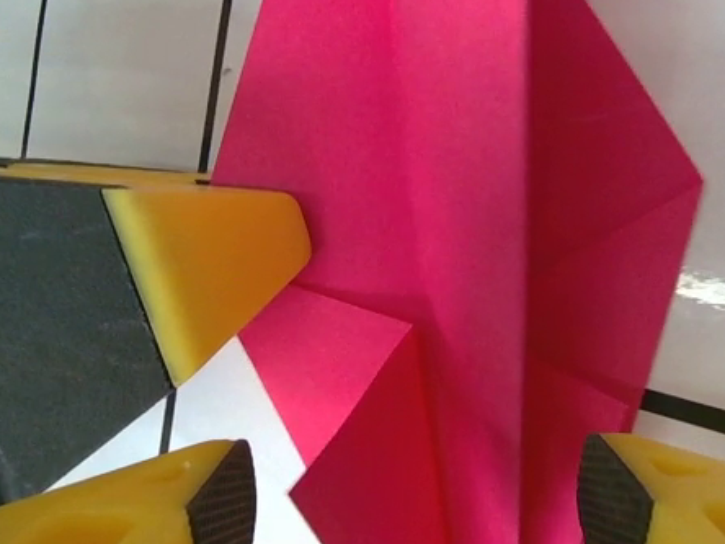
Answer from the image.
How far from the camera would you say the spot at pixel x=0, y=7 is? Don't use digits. two hundred fifty-four millimetres
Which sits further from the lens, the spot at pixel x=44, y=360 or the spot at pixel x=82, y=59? the spot at pixel x=82, y=59
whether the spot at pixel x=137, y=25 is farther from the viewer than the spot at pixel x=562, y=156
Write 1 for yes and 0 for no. 1
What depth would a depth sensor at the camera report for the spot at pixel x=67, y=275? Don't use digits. one hundred seven millimetres
